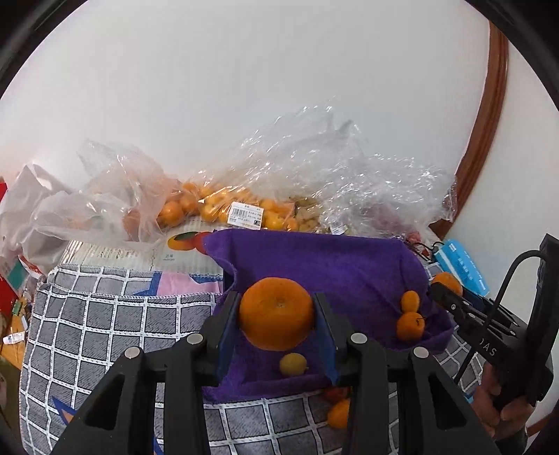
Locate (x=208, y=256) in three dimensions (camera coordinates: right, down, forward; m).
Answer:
(-0.097, 0.019, 0.294)

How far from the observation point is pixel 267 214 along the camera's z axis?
34.0 centimetres

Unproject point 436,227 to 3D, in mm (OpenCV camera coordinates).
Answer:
(551, -54, 592)

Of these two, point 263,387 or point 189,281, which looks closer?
point 263,387

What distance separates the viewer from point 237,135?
0.345 m

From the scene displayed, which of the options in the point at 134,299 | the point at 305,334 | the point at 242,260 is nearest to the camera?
the point at 305,334

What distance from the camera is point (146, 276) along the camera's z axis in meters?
0.240

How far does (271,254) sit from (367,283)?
155mm

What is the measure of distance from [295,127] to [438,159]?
46.0 cm

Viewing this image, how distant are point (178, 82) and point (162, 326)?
36.4cm

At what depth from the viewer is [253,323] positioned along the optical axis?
0.100 m

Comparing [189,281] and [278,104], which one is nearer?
[189,281]

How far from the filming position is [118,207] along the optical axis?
191 mm

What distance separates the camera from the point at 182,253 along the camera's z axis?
0.934ft

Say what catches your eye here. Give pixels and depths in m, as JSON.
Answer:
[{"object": "purple cloth", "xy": [325, 266], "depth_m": 0.322}, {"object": "checked cover", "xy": [105, 322], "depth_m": 0.178}]

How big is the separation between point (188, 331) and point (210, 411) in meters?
0.089

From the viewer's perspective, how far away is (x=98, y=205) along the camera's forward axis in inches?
6.71

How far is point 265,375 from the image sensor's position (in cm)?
18.0
